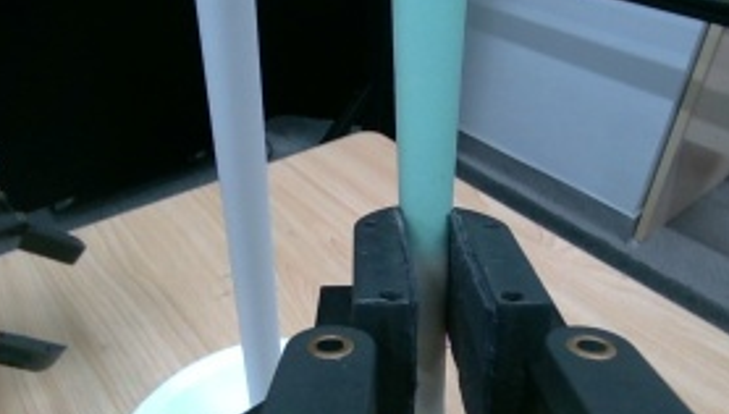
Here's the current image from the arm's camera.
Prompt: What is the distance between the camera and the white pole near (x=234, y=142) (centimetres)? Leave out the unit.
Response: 21.0

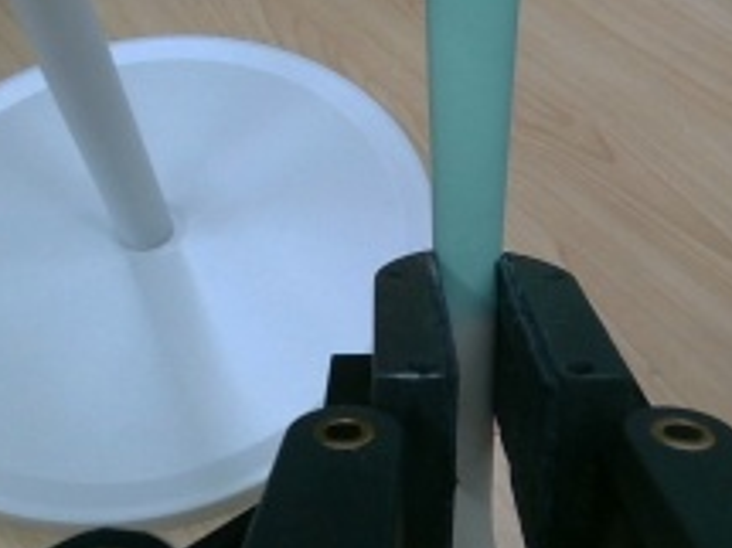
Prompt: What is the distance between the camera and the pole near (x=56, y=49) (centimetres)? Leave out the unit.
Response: 19.3

